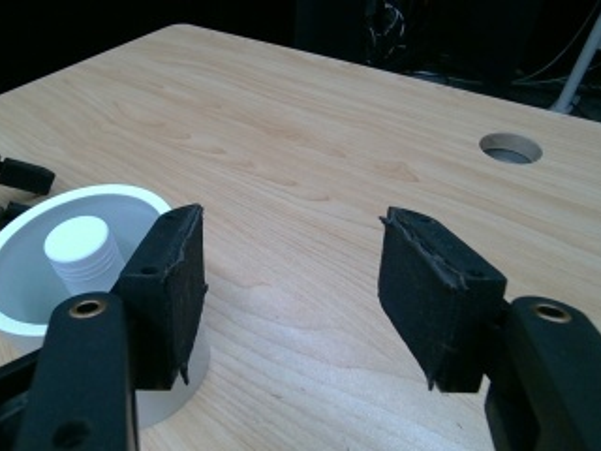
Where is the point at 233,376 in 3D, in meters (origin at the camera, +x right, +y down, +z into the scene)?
(-0.037, 0.084, 0.222)

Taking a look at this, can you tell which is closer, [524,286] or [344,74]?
[524,286]

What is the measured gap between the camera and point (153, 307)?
0.236ft

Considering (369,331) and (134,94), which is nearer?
(369,331)

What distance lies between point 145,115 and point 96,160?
8.8cm

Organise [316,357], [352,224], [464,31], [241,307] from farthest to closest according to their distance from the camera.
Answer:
[464,31], [352,224], [241,307], [316,357]

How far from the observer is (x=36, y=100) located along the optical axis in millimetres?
473

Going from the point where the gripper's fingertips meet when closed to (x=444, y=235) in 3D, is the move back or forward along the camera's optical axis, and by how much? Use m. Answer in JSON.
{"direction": "back", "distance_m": 0.019}

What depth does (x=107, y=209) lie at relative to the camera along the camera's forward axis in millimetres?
194

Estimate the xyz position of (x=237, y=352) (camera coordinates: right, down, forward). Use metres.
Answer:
(-0.037, 0.073, 0.233)

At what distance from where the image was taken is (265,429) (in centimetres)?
20.2

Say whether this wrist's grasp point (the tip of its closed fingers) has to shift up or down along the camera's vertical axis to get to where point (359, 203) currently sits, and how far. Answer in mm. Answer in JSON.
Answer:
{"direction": "up", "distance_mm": 25}

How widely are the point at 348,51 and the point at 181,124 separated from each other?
4.666ft

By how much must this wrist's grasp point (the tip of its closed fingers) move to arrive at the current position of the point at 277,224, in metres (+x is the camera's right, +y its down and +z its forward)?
(-0.016, -0.009, 0.197)

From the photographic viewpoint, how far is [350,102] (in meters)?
0.446

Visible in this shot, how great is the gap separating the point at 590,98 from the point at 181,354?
2228 mm

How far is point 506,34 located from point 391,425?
167.5 centimetres

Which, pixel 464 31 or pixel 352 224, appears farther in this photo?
pixel 464 31

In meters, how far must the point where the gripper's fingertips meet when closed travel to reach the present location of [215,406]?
0.137

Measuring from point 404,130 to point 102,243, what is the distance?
32.2cm

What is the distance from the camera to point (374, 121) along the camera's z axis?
416 millimetres

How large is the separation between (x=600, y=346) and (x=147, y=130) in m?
0.423

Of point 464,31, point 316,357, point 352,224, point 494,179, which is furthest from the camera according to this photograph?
point 464,31

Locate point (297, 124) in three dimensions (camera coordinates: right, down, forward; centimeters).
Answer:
(-0.4, -10.2, 41.6)

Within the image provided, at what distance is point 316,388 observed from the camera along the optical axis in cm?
21.8

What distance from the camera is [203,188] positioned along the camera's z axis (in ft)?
1.126

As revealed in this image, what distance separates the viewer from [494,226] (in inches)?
12.06
